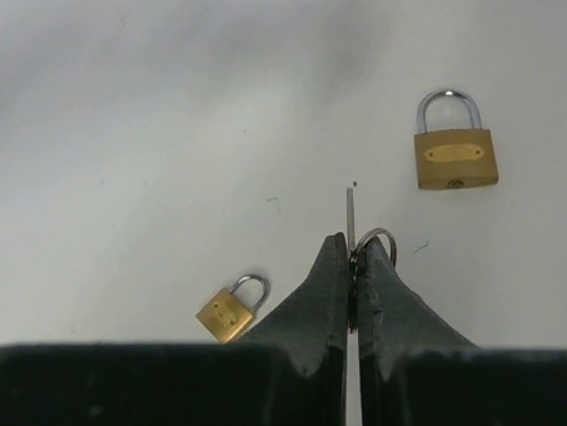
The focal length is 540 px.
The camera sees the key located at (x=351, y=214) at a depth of 45.7 cm.
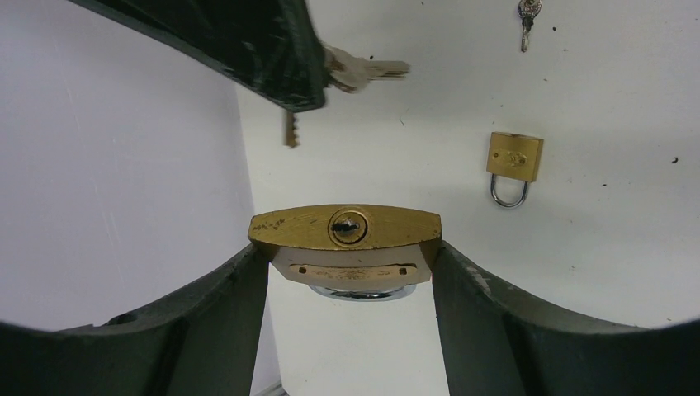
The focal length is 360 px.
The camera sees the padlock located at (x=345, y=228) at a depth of 12.2 cm.
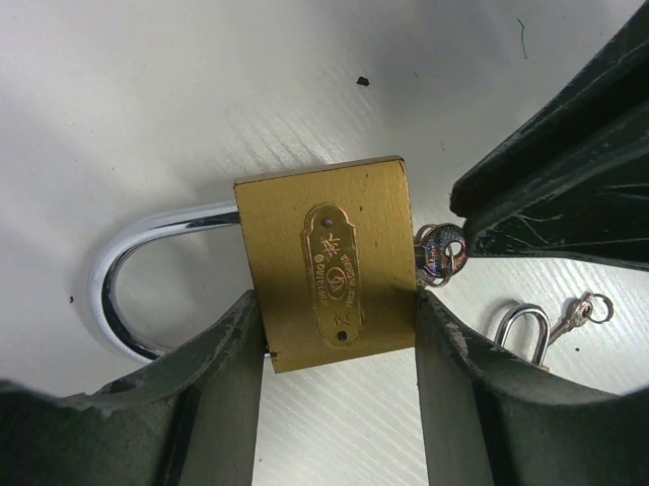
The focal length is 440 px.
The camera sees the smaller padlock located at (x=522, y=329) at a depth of 20.4 cm.
